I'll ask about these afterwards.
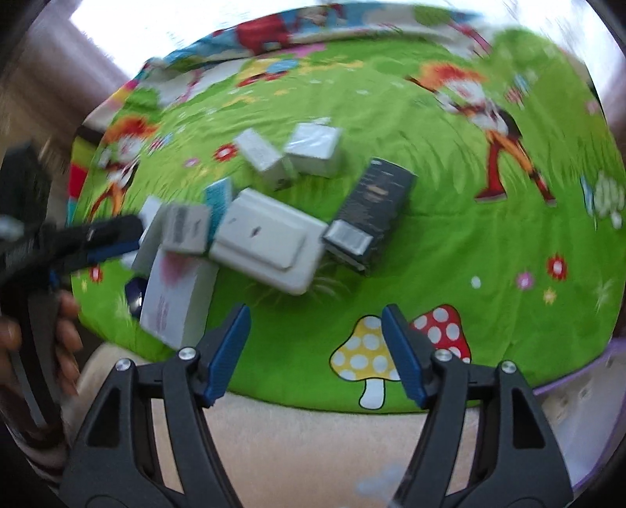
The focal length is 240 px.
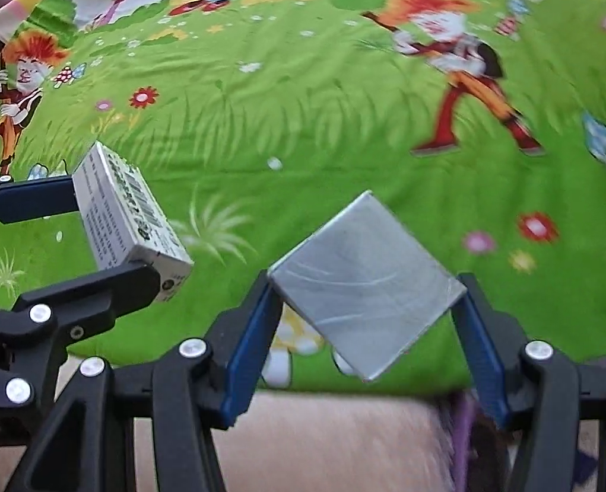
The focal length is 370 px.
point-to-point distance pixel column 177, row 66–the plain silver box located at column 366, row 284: 37.3cm
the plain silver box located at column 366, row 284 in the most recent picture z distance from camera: 10.2cm
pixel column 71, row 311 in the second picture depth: 9.6cm
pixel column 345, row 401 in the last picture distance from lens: 21.8cm
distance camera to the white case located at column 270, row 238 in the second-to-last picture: 18.0cm
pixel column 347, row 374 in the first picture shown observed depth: 16.9cm
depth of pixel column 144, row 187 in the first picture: 30.8cm
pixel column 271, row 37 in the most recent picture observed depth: 35.5cm
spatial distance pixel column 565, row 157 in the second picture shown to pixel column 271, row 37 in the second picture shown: 32.6cm
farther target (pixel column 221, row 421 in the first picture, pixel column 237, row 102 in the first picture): pixel column 237, row 102 in the first picture
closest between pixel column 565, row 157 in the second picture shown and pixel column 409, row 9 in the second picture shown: pixel column 565, row 157 in the second picture shown
